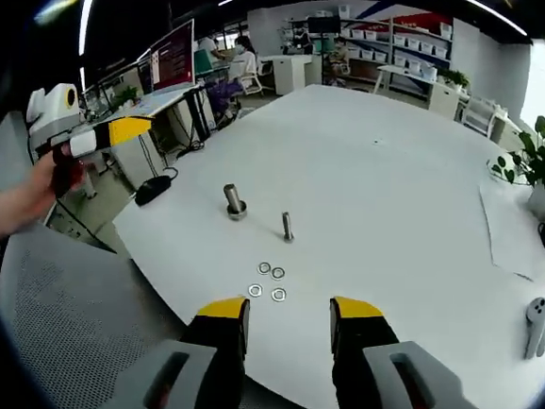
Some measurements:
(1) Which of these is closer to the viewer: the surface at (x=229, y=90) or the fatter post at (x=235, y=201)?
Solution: I'd say the fatter post at (x=235, y=201).
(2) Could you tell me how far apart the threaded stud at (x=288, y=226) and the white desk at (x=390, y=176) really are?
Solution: About 0.272m apart.
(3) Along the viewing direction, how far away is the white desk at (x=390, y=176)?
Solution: The camera is 0.379m from the white desk at (x=390, y=176).
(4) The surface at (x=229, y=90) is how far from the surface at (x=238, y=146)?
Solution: It's about 2.204m.
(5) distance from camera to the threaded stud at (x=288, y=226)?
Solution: The threaded stud at (x=288, y=226) sits about 0.290m away.
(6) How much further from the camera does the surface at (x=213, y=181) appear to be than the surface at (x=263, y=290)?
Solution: Around 0.191m deeper.
